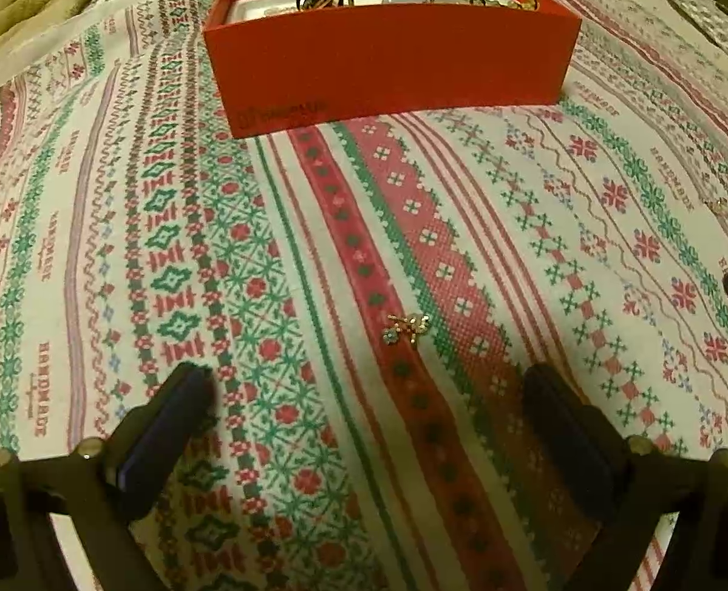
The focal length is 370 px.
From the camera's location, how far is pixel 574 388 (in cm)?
10.1

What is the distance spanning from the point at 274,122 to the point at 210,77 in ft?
0.268

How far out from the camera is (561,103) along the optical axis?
0.565 feet

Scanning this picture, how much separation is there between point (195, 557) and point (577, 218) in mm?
177

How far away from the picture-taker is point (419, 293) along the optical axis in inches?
4.72

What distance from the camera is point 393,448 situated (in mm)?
96

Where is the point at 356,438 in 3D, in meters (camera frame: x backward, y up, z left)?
(-0.098, -0.039, 0.002)

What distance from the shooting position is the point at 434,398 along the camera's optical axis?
0.104 m

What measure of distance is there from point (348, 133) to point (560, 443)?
0.143 m

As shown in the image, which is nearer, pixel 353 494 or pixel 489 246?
pixel 353 494

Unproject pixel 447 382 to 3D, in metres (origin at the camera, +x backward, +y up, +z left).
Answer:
(-0.106, -0.026, -0.024)

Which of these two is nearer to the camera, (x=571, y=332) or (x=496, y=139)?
(x=571, y=332)

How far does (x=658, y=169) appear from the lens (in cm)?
14.3

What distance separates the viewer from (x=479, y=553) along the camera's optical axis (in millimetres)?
79

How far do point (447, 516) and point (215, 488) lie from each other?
0.063 metres

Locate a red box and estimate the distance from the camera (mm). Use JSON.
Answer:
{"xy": [390, 56], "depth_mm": 136}

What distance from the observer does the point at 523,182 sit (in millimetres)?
140

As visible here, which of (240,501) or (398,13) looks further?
(398,13)
